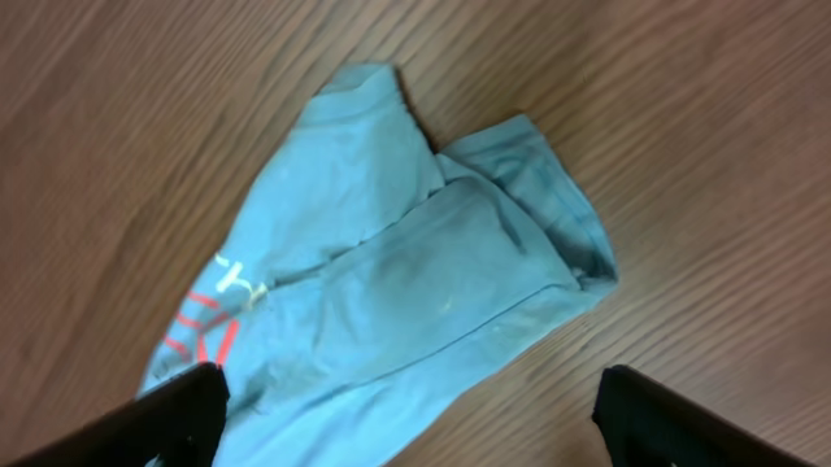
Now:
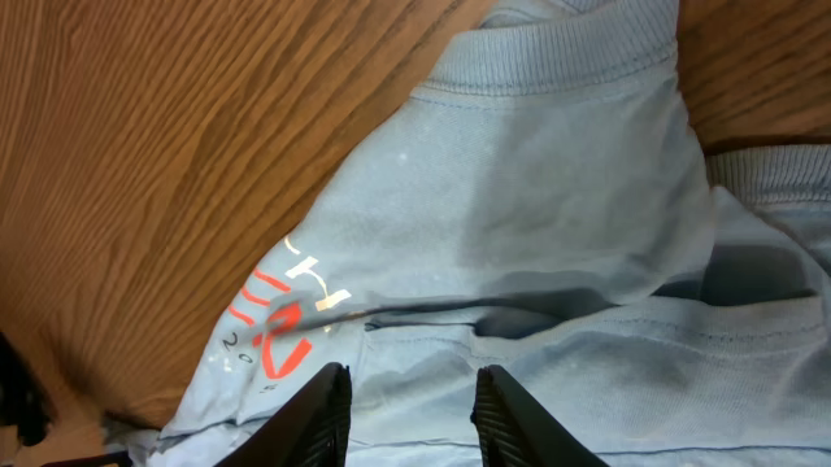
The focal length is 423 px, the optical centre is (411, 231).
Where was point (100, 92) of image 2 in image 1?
[28, 215]
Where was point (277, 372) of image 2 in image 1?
hidden
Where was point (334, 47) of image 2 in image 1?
[222, 156]
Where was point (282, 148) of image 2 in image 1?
[193, 225]
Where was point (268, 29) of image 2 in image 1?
[176, 152]
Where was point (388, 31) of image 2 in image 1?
[254, 143]
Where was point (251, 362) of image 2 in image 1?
hidden
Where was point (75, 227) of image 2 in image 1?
out of view
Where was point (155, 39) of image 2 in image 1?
[85, 169]
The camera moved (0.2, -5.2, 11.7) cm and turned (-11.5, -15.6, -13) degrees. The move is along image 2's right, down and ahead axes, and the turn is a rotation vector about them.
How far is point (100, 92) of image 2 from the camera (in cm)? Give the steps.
Match in image 1: (28, 215)
Lens distortion: small
Corrected for the turn = (28, 215) rotated by (11.5, 15.6, 13) degrees = (208, 75)
Shift in x = 208 − 100 = 108 px
Pixels from centre = 208 − 411 = -203 px
Depth = (focal length × move right − pixels from centre × move ahead) / shift = (423 × 0.2 − (-203) × 11.7) / 108 = (84.6 − (-2375.1)) / 108 = 2459.7 / 108 = 22.8 cm
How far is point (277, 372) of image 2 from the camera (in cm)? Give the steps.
Match in image 1: hidden, so can't triangulate
Estimated depth ≈ 25.0 cm
